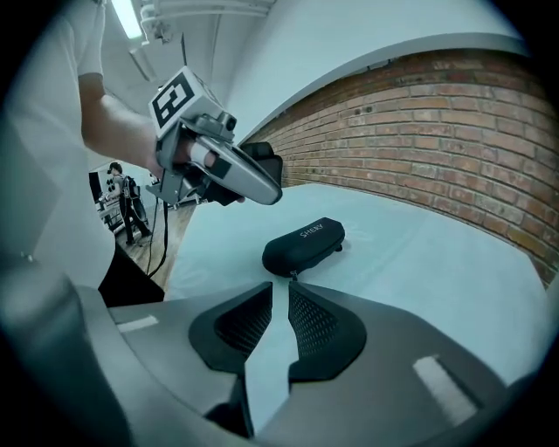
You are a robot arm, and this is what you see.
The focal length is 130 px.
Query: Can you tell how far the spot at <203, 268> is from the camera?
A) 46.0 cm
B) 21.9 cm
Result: B)
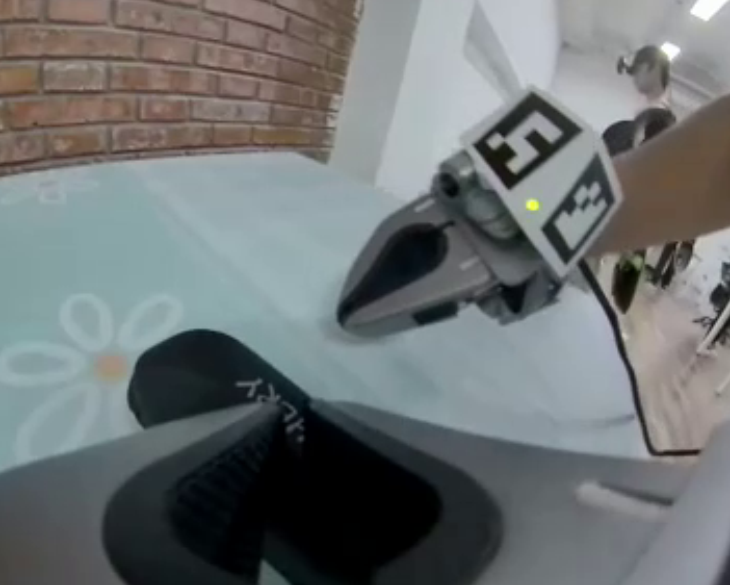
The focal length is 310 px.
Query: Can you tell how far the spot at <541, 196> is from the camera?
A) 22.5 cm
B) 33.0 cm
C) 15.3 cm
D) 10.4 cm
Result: C)
